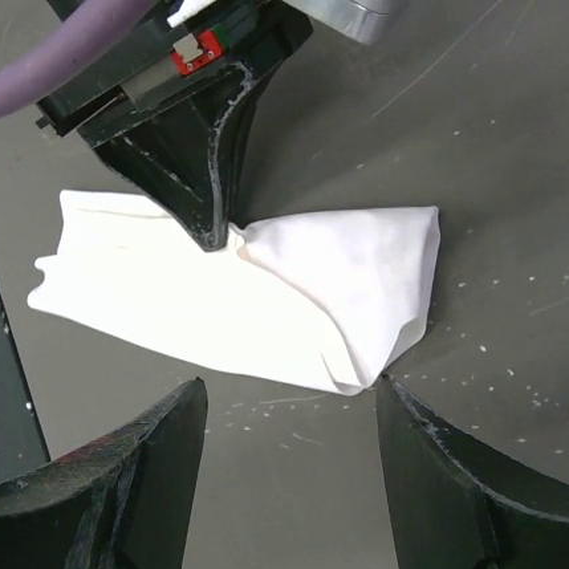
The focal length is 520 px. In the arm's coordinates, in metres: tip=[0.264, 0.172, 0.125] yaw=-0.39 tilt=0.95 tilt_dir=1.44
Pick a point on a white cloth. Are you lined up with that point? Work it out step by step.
White cloth: pixel (313, 299)
Where the gripper would land if lowered straight down: (365, 371)
Error right in the picture ≈ -0.025 m
Error up in the picture ≈ 0.035 m
Picture right, in the arm's axes = (cos(yaw), sin(yaw)) = (cos(-0.39), sin(-0.39)) = (0.925, -0.380)
Picture up, in the arm's axes = (-sin(yaw), cos(yaw)) = (0.380, 0.925)
Move = error right × picture right + error up × picture up = -0.025 × (0.925, -0.380) + 0.035 × (0.380, 0.925) = (-0.010, 0.042) m
New position = tip + move = (0.264, 0.172) + (-0.010, 0.042) = (0.254, 0.214) m
Length of the move = √((-0.010)² + 0.042²) = 0.043 m
Lined up (within 0.02 m)? 0.043 ≥ 0.02, so no
